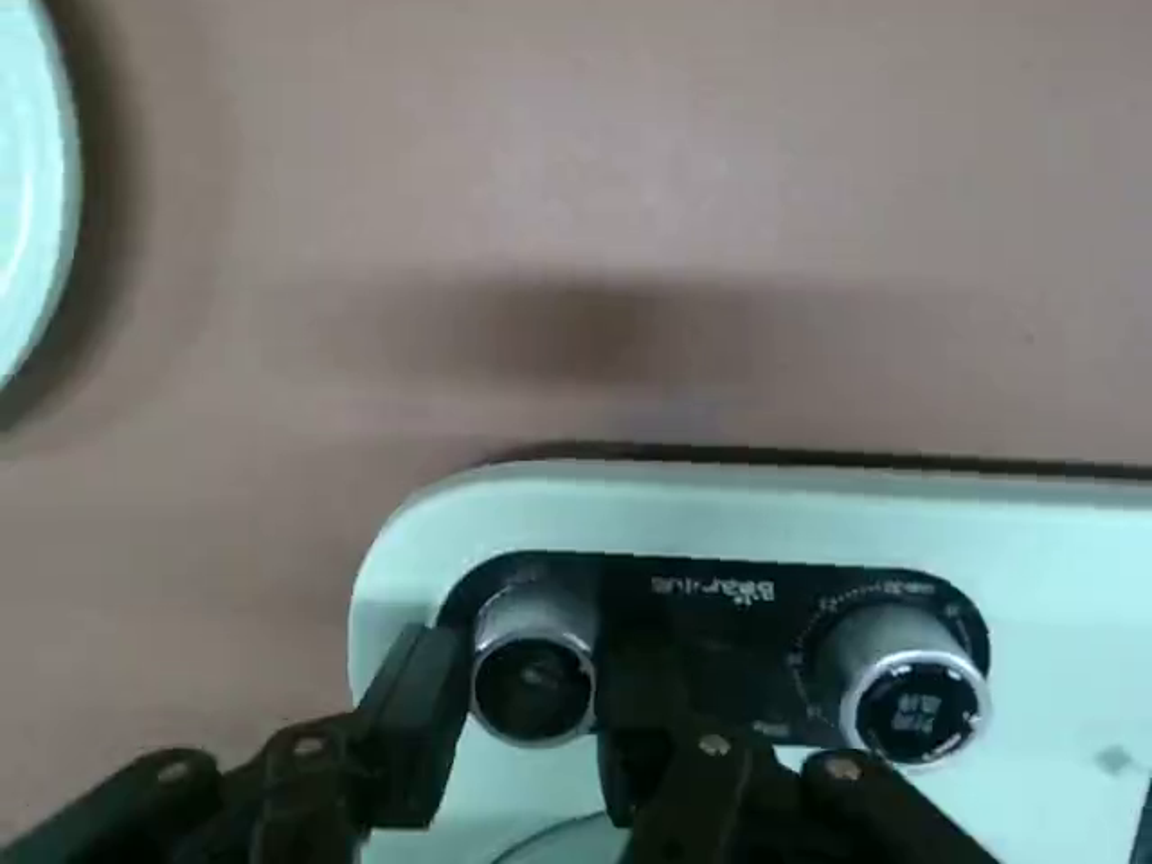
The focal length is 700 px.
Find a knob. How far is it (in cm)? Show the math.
Position in the image: (902, 688)
Opposite edges: (841, 729), (957, 642)
Size in pixels = √((957 - 841)² + (729 - 642)²) = 145 px
Real size ≈ 3.1 cm
Distance from the camera = focal length × real size / size in pixels = 700 × 3.1 / 145 = 15.0 cm
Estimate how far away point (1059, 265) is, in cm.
19.6
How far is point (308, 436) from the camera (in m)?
0.220
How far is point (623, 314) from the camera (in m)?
0.206
